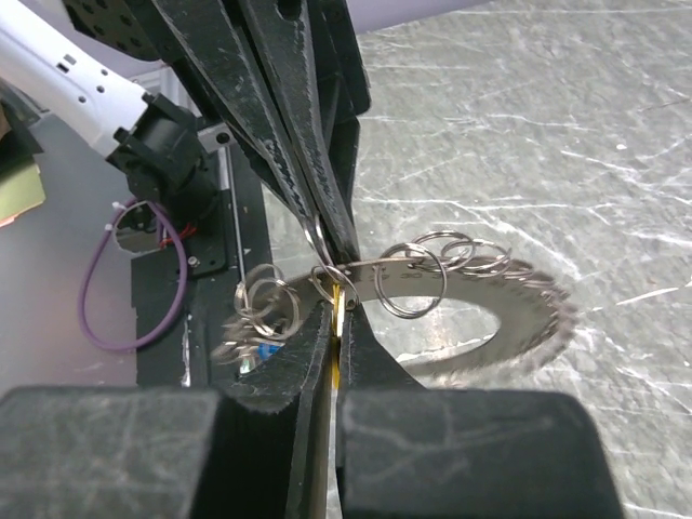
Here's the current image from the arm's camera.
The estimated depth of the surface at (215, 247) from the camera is 49cm.
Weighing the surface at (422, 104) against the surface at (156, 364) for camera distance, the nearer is the surface at (156, 364).
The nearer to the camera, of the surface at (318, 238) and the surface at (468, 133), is the surface at (318, 238).
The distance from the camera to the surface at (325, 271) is 14cm.
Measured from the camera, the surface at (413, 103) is 58cm away.
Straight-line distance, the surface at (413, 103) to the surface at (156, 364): 45cm.
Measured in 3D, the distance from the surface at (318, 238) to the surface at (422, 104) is 49cm.
